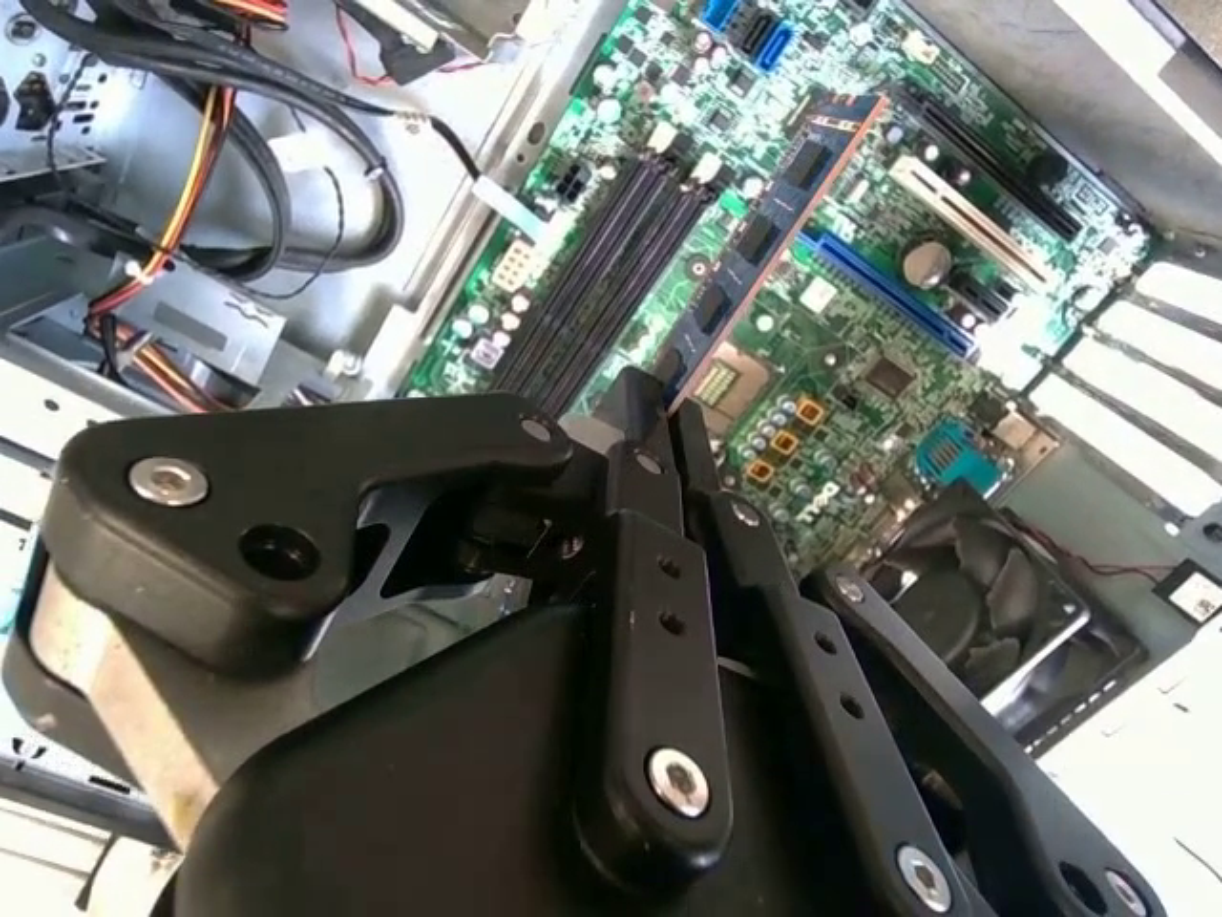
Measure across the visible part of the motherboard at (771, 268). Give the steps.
Actual size ≈ 24.3 cm
Edges: (550, 140), (1014, 409)
Size in the image = √((1014 − 550)² + (409 − 140)²) = 536 px
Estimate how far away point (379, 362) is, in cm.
34.0
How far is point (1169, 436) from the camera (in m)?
0.284
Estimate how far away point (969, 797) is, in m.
0.090
